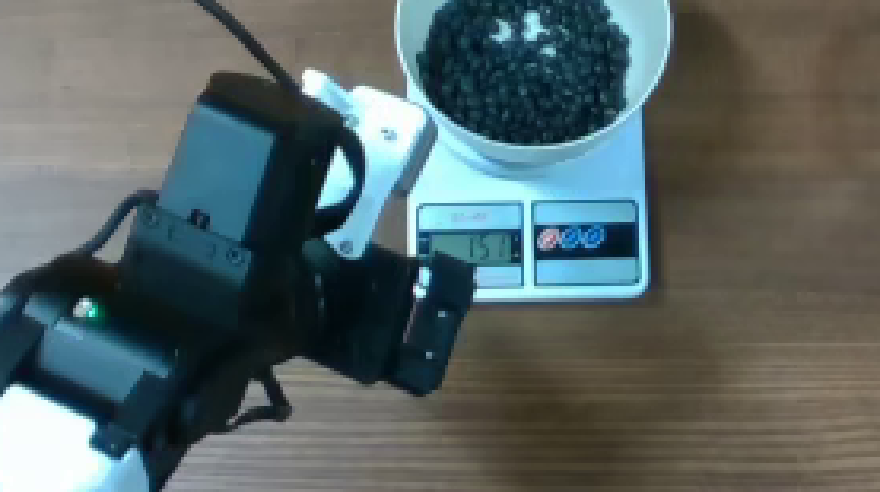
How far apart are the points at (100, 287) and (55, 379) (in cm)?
4.0
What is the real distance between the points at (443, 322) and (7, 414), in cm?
23.7
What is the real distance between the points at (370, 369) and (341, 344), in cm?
1.8
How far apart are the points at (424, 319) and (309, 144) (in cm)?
14.4
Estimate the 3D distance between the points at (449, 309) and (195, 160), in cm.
17.3
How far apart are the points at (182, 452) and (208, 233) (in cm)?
8.3
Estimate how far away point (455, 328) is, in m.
0.679
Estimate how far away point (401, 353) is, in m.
0.688
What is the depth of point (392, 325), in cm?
66.5
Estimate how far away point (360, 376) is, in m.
0.675
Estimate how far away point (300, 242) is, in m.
0.587
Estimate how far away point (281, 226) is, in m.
0.573
